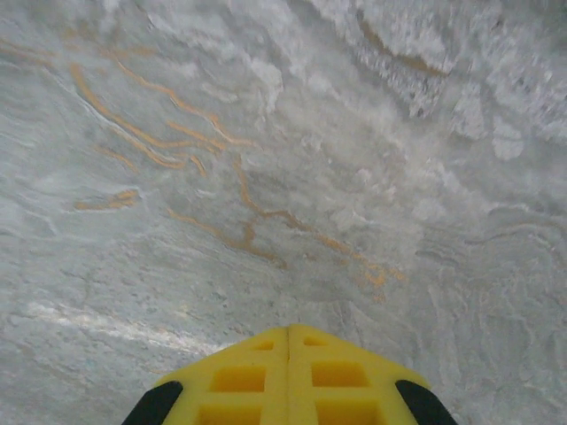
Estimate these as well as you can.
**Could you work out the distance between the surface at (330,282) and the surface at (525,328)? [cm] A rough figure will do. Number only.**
8

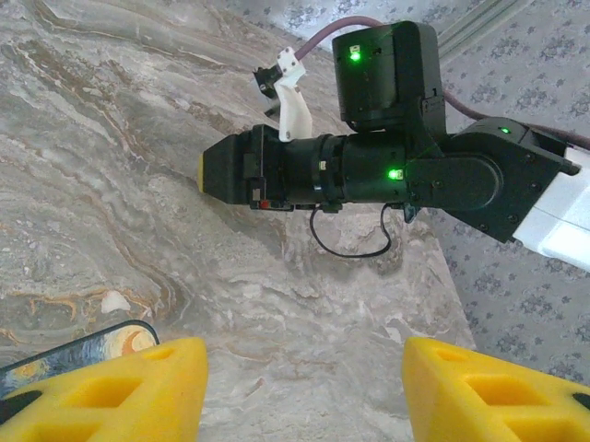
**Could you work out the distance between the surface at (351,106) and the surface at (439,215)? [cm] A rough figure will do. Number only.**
57

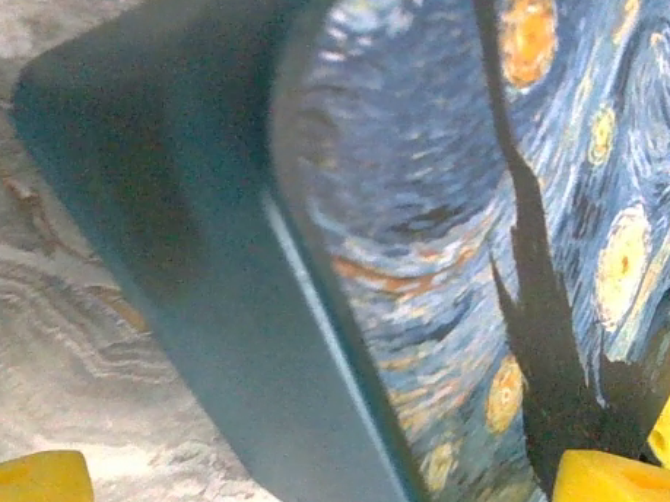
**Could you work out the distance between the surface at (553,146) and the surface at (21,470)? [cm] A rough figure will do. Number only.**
9

